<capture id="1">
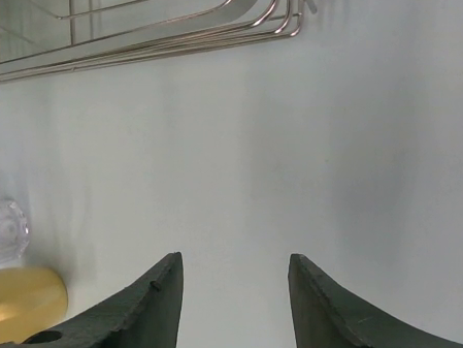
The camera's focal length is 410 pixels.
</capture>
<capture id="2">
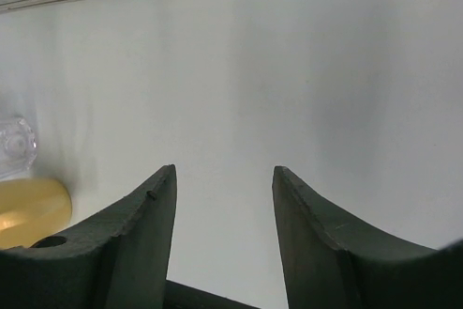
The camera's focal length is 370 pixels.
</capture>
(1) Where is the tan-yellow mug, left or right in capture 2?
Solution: left
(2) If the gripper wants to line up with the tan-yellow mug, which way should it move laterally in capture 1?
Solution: left
